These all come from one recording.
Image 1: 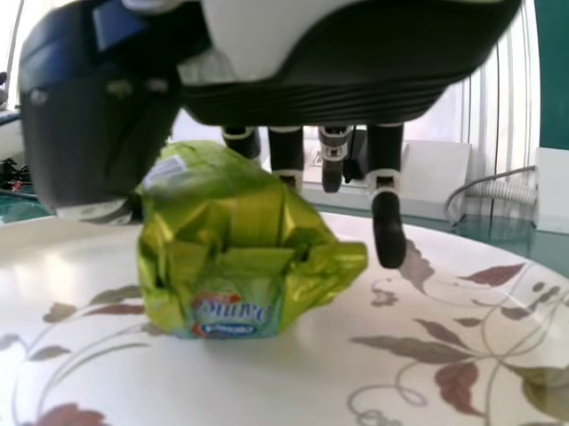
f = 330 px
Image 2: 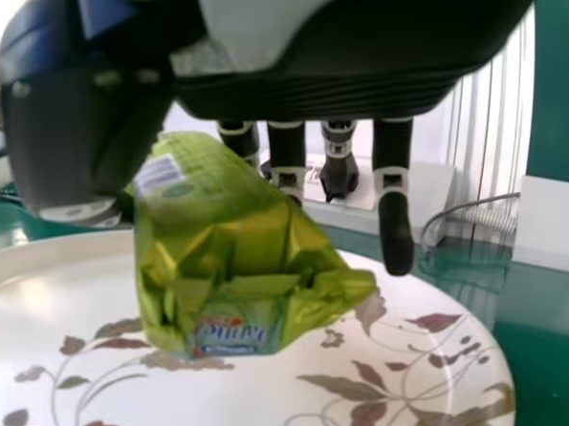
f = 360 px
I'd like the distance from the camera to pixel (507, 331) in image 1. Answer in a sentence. The z-distance from the camera to pixel (507, 331) in image 1 is 9.5 cm.
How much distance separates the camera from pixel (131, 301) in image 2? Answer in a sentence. The camera sees pixel (131, 301) in image 2 at a depth of 18.9 cm.
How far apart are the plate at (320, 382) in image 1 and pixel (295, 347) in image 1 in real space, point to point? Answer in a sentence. The actual distance between the plate at (320, 382) in image 1 and pixel (295, 347) in image 1 is close to 1.8 cm.
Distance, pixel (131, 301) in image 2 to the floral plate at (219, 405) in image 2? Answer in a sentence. The estimated distance from the floral plate at (219, 405) in image 2 to pixel (131, 301) in image 2 is 9.8 cm.
